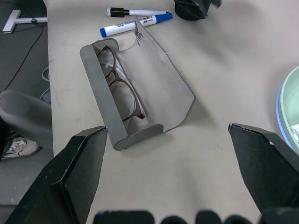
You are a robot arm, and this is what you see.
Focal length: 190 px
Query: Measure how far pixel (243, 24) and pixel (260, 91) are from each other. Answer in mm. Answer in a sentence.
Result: The 3D distance between pixel (243, 24) and pixel (260, 91) comes to 132 mm.
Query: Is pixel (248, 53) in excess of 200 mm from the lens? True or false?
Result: True.
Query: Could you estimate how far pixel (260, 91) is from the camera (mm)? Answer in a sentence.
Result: The z-distance from the camera to pixel (260, 91) is 224 mm.
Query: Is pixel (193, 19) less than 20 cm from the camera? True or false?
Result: False.
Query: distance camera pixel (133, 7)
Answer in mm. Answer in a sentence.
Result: Measured from the camera, pixel (133, 7) is 321 mm away.
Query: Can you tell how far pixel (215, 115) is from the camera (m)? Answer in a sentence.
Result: Pixel (215, 115) is at a depth of 0.210 m.
